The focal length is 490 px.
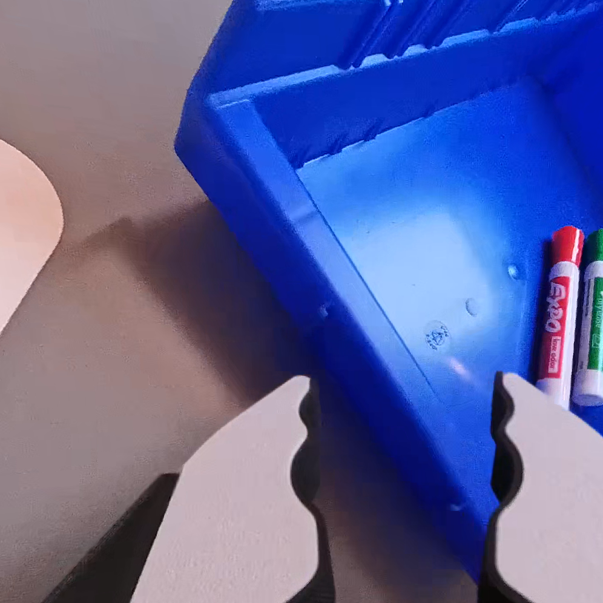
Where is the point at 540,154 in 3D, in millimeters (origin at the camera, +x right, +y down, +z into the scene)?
(154, -91, 312)

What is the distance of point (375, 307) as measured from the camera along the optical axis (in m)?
0.147

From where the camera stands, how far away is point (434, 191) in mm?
253

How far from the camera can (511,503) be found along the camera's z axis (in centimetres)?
7.3

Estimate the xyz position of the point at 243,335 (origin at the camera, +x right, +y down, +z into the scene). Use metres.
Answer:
(-0.019, 0.014, 0.184)

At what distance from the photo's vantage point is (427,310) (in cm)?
22.5

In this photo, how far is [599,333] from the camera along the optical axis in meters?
0.255

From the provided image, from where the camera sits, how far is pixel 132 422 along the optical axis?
159 millimetres

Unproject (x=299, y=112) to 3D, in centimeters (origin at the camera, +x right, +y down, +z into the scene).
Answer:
(0.3, -5.8, 18.1)

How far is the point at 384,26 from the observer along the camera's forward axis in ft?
0.556

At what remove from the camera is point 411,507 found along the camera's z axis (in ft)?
0.614

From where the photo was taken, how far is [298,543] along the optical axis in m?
0.073
